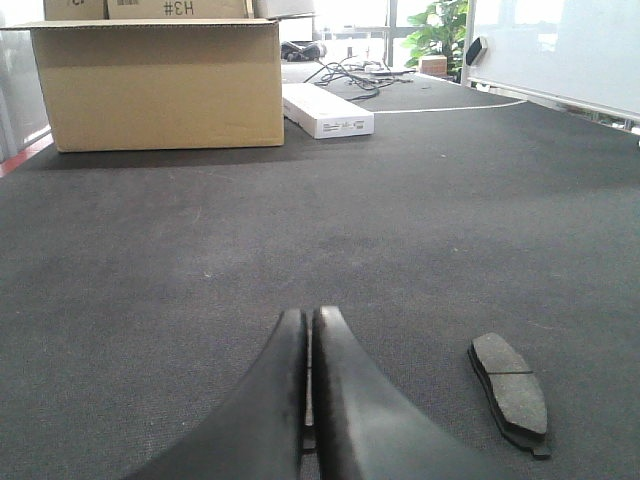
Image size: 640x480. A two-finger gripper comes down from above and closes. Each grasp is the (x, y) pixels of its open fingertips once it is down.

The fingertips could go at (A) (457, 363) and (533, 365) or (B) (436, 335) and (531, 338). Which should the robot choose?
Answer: A

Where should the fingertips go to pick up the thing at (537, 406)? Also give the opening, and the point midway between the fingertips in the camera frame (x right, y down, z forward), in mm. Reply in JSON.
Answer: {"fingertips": [[468, 386], [548, 386]], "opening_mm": 57, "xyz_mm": [144, 120, 358]}

